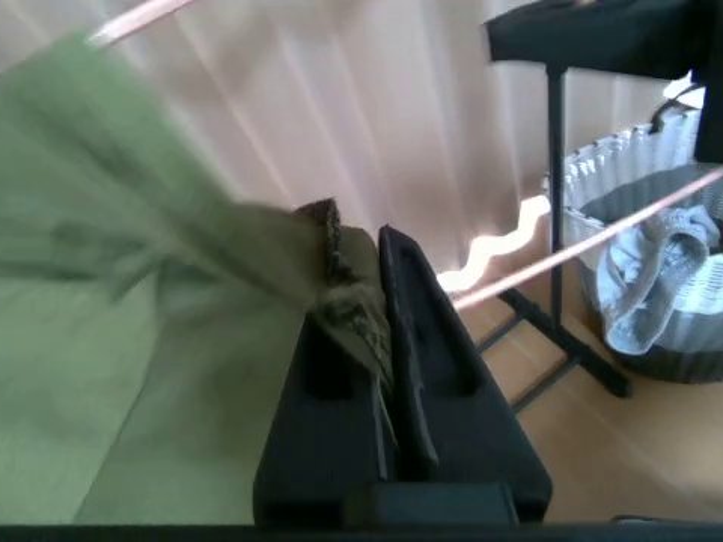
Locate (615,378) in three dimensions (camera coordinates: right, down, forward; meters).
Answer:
(0.549, 0.234, 1.085)

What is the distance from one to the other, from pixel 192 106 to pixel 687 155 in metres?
0.823

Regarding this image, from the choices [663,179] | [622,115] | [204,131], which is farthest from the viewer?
[622,115]

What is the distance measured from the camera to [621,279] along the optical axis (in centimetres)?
70.7

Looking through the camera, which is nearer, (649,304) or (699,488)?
(649,304)

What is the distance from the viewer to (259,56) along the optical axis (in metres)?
0.644

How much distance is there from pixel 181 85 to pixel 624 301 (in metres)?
0.677

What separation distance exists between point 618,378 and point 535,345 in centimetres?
18.2

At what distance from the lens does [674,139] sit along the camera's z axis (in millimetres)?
855

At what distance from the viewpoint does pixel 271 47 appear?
0.644m

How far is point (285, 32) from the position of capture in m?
0.641

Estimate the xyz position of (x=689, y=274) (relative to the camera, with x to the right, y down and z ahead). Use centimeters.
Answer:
(43.4, 0.5, 66.8)

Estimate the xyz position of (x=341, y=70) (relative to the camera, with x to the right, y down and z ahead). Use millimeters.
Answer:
(-30, -295, 714)

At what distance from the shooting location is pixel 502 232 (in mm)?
1157

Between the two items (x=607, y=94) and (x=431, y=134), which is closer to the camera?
(x=431, y=134)

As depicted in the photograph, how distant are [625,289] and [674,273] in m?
0.065

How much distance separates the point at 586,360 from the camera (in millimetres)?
1128

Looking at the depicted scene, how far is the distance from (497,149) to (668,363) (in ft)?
1.751

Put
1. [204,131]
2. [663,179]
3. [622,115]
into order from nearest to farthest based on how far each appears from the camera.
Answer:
[204,131] < [663,179] < [622,115]

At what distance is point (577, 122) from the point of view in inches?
45.85

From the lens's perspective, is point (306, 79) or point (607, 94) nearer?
point (306, 79)

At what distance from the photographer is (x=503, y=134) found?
0.960 meters

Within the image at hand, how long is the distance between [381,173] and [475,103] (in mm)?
213
